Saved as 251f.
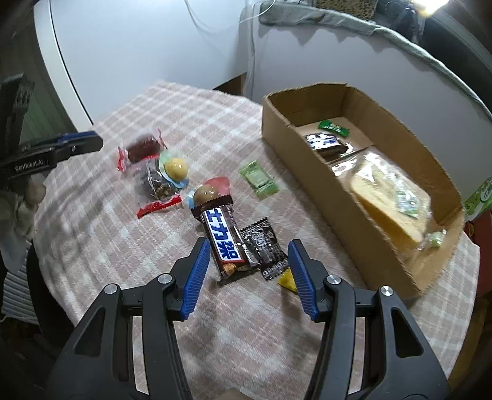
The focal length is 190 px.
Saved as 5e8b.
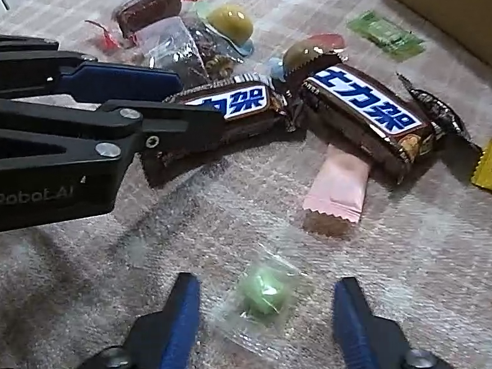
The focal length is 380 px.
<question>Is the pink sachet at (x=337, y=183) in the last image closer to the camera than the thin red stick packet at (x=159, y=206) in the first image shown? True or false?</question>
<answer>True.</answer>
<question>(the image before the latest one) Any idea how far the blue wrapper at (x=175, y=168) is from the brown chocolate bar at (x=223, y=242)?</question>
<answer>9.8 centimeters.</answer>
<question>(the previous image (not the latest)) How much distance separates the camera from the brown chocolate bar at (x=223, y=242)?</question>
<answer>15.2 centimeters.</answer>
